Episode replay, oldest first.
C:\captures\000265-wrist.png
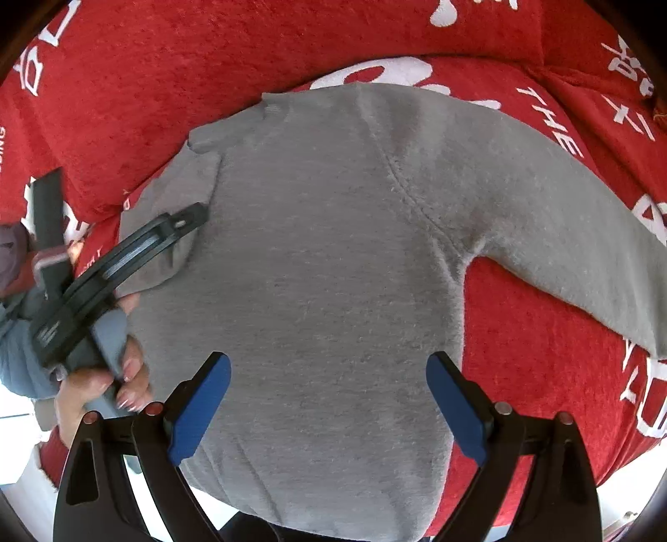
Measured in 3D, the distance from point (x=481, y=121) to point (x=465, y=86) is 0.05 metres.
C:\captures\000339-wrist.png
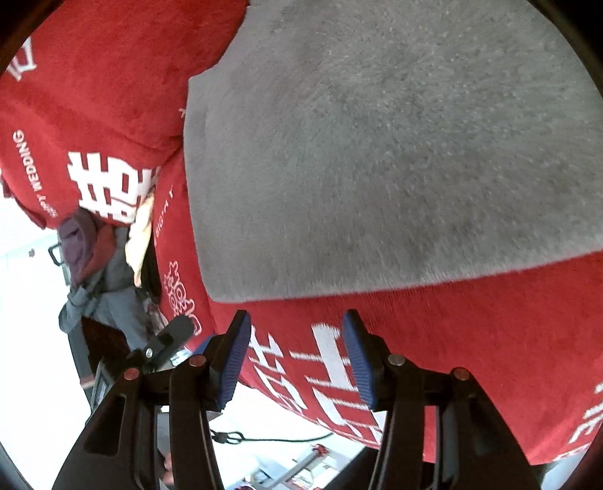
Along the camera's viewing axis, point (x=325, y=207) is 0.12 metres out.
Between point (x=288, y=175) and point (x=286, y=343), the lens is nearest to point (x=288, y=175).
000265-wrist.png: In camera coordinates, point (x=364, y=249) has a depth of 0.18 metres.
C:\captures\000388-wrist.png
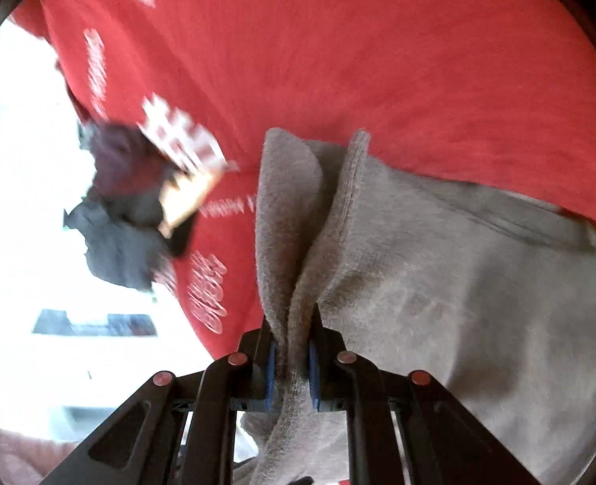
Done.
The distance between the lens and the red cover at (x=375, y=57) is 0.10 metres.
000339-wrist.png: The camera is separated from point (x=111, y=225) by 0.60 metres.
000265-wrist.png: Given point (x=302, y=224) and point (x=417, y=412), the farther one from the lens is point (x=302, y=224).
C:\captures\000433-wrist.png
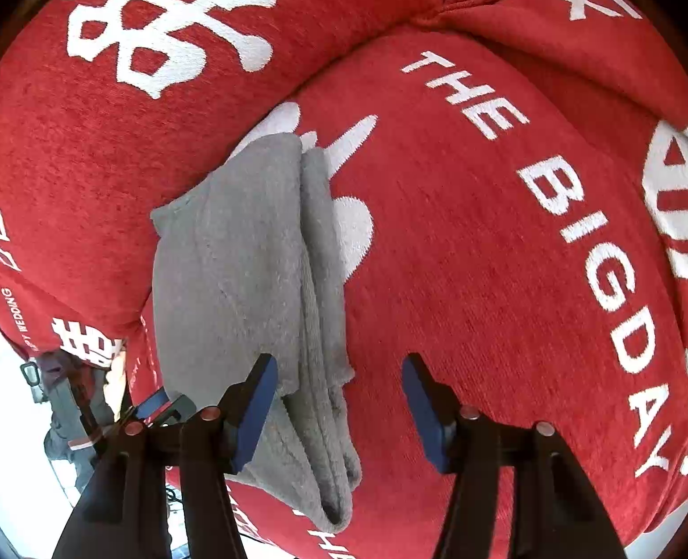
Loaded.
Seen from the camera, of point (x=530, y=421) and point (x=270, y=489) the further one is point (x=270, y=489).
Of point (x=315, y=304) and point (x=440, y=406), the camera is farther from point (x=315, y=304).
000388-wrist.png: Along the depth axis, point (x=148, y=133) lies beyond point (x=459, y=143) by 0.40 metres.
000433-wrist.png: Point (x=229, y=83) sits 0.16 metres from the camera.
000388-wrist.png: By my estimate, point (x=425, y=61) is 0.09 metres from the camera.
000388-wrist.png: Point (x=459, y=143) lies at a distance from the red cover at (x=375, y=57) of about 0.09 metres.
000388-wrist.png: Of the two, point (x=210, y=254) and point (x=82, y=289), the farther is point (x=82, y=289).
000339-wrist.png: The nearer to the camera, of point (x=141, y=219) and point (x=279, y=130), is point (x=279, y=130).
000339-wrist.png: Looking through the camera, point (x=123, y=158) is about 0.35 metres away.
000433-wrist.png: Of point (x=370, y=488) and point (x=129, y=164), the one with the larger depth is point (x=129, y=164).
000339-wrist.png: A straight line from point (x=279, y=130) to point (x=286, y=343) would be 0.17 metres long.
